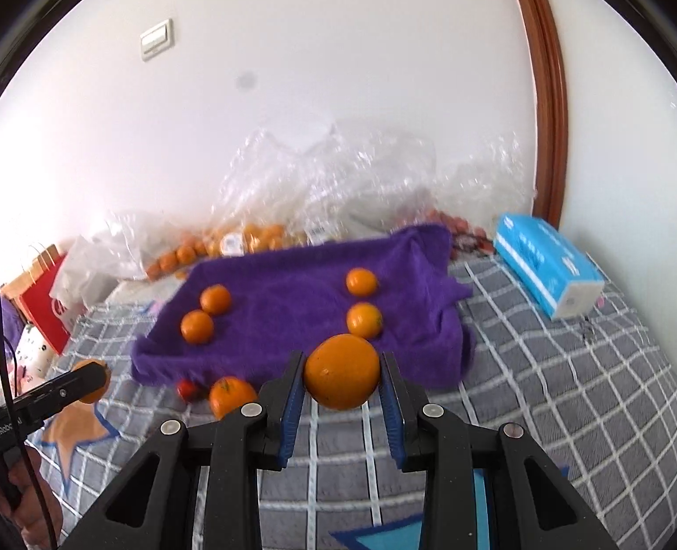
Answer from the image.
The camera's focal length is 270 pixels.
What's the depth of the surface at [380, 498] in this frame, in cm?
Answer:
About 13.4 centimetres.
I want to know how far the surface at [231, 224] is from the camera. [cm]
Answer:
The surface at [231, 224] sits about 46.3 centimetres away.
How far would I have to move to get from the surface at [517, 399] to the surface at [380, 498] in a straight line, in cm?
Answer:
Close to 12.9 centimetres.
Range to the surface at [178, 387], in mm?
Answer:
Somewhere near 213 millimetres.
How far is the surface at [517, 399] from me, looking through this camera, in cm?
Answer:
Approximately 16.3 centimetres.
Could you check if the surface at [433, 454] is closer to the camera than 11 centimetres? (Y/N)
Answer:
Y
